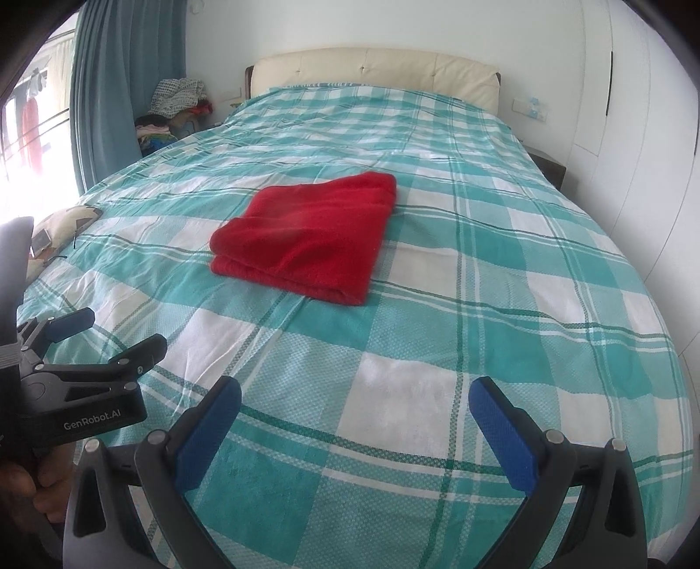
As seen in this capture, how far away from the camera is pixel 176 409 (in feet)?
0.53

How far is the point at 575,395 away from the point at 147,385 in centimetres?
37.2

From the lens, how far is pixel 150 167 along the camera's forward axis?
0.69 m

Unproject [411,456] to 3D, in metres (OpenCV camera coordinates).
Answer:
(0.036, 0.099, 0.148)

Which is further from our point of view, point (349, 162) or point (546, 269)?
point (349, 162)

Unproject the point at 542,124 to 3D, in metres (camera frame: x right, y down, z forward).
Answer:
(1.256, -1.176, 1.175)

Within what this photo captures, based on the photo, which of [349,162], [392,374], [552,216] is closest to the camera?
[392,374]

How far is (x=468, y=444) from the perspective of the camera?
151 millimetres

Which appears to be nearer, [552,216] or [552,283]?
[552,283]

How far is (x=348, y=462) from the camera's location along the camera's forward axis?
0.475 ft

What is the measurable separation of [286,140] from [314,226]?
28.03 inches

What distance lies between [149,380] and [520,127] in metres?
2.07

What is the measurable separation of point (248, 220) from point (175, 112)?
2.17 m

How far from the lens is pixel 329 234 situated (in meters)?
0.26

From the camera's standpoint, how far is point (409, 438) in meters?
0.16

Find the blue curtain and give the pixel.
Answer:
(118, 87)

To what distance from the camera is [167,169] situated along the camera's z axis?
2.118 feet

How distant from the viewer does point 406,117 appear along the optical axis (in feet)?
3.44

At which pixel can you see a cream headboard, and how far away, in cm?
(372, 74), 114.8 cm
